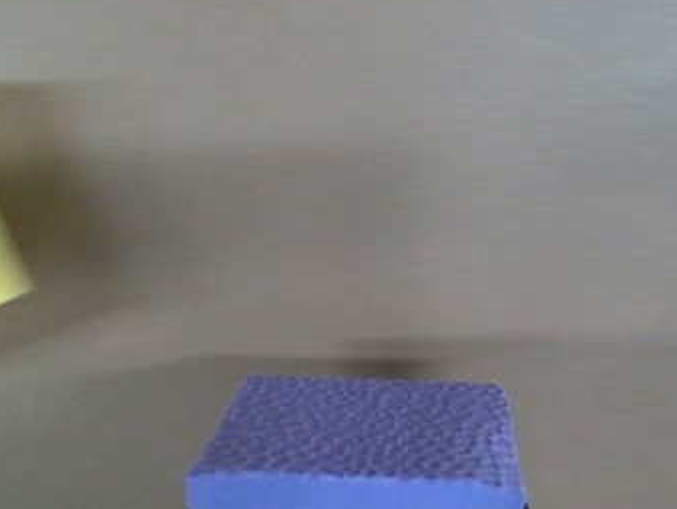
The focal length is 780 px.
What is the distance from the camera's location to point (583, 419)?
0.222 m

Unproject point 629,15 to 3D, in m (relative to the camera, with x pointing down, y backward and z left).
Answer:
(-0.065, -0.202, -0.079)

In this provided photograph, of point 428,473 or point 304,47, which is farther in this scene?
point 304,47

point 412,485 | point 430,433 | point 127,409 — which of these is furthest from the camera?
point 127,409

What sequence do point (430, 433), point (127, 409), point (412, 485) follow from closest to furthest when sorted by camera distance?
1. point (412, 485)
2. point (430, 433)
3. point (127, 409)

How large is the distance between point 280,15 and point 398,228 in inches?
2.58

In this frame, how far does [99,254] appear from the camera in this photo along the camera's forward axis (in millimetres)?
221

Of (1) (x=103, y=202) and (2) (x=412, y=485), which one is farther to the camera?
(1) (x=103, y=202)

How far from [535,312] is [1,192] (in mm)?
151

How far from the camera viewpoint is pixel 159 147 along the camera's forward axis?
0.215 meters

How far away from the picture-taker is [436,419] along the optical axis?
15.7cm

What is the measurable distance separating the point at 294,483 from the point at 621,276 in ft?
0.413

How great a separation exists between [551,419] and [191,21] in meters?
0.149

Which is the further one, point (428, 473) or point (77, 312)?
point (77, 312)

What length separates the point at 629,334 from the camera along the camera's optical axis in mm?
217

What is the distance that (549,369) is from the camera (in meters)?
0.220

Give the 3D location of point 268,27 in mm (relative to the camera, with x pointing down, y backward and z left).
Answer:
(-61, -208, 19)

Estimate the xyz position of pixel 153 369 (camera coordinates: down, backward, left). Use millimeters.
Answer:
(32, -225, 52)

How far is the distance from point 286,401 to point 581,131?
11.0 cm

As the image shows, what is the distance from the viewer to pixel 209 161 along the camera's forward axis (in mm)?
215

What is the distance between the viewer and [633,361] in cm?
21.8

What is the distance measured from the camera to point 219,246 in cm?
21.9
